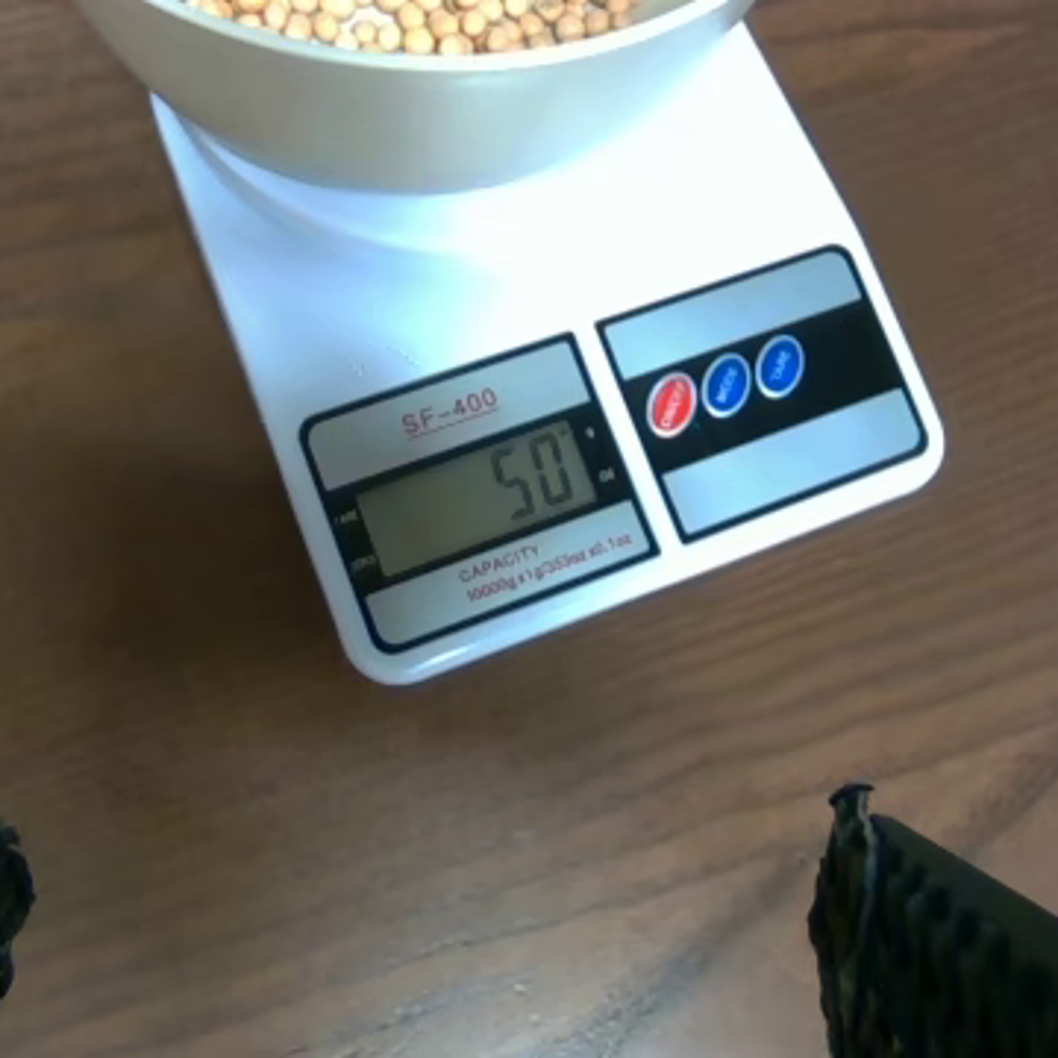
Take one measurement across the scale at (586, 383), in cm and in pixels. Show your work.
True span ≈ 15.0 cm
Edges: (258, 403), (835, 193)
Apparent span = √((835 − 258)² + (403 − 193)²) = 614 px
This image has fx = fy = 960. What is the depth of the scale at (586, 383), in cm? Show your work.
Depth = focal length × true span ÷ apparent span = 960 × 15.0 ÷ 614 = 23.5 cm
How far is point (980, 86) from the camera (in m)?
0.274
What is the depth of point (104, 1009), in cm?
19.9
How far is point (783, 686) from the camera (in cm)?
22.5
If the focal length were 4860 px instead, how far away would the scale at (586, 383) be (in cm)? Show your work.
Depth = focal length × true span ÷ apparent span = 4860 × 15.0 ÷ 614 = 118.7 cm
